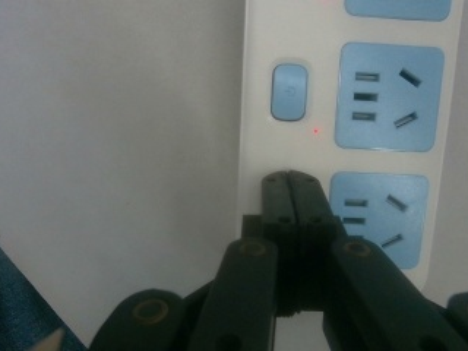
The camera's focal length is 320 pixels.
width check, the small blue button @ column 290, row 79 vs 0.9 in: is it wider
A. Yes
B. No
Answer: B
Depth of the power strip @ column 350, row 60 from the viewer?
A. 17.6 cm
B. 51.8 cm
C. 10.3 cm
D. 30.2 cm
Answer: C
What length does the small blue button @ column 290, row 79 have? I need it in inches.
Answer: 0.7 in
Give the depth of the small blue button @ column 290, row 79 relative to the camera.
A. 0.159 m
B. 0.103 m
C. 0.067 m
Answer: B
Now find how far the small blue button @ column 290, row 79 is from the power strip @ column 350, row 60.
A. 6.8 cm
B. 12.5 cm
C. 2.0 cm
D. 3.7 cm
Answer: C
